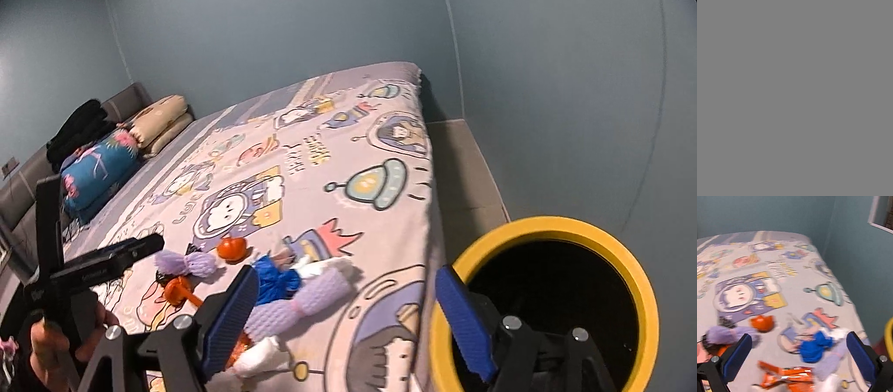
1. Find the real distance, not the image one, between point [836, 246] and the printed bedspread at [745, 263]. Round it.
approximately 1.12 m
2. Which of point [836, 246] and the printed bedspread at [745, 263] is the camera farther from?
point [836, 246]
3. Estimate the distance from the camera to point [854, 208]. Round it.
approximately 0.83 m
4. Now determine: point [735, 306] or point [874, 328], which is farther from the camera?
point [874, 328]
5. What is the distance between the camera and point [829, 206]? Round it.
approximately 1.22 m
6. What distance separates point [845, 341] from the camera? Round it.
approximately 0.27 m
